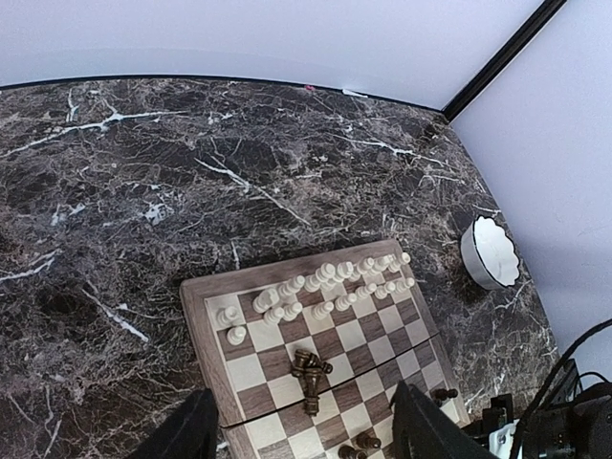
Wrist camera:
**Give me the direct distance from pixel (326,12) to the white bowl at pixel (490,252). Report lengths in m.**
around 0.517 metres

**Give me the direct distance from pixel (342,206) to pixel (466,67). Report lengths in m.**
around 0.554 metres

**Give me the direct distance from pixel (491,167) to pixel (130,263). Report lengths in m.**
around 0.831 metres

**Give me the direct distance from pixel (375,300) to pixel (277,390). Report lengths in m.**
around 0.159 metres

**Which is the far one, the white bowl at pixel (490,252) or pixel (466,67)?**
pixel (466,67)

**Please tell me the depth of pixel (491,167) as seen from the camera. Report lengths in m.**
around 0.748 metres

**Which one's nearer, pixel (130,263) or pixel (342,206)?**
pixel (130,263)

